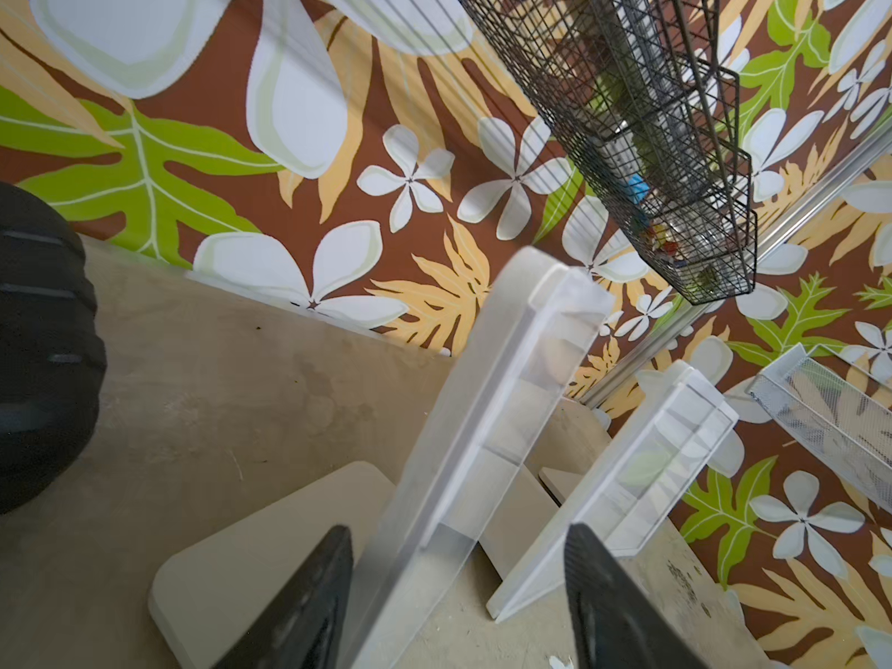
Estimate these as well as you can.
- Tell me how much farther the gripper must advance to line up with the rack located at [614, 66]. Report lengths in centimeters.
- About 37.7 centimeters
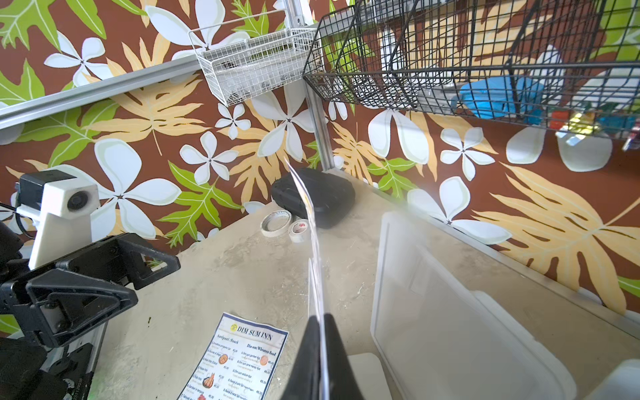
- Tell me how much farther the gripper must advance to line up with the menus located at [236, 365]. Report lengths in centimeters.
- About 15.3 centimeters
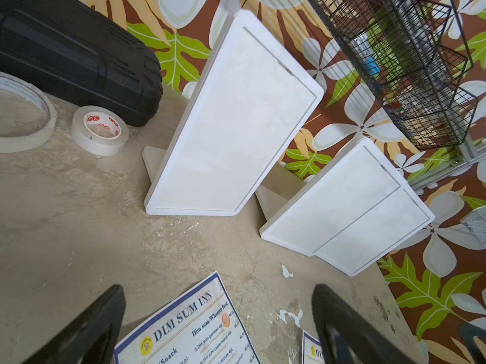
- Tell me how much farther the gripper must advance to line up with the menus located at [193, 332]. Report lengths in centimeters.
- About 6.2 centimeters
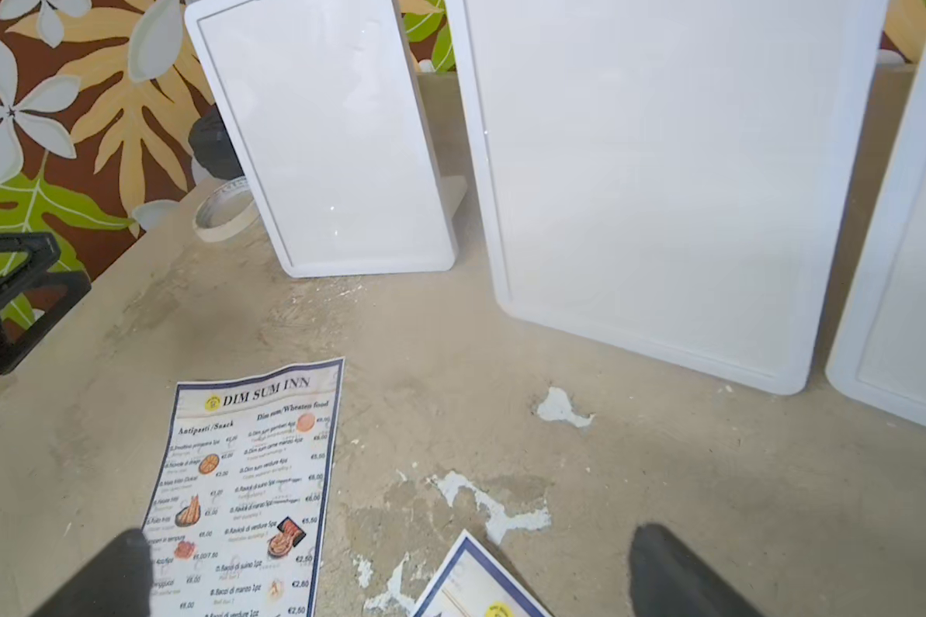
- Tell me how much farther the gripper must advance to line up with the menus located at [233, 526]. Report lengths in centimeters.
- About 16.3 centimeters
